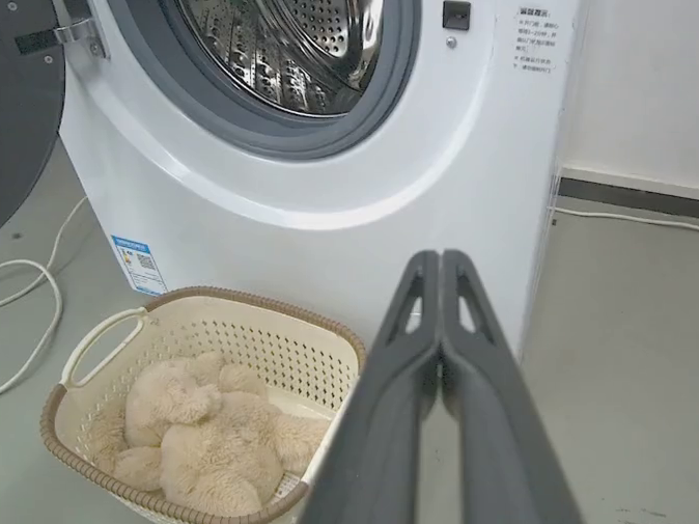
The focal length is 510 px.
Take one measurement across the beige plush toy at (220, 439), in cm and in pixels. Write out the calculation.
Actual span ≈ 19.6 cm
Edge pixels: (128, 396), (287, 472)
Span in the image = √((287 − 128)² + (472 − 396)²) = 176 px
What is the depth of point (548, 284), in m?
0.86
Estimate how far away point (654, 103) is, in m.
0.91
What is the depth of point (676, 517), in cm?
56.4
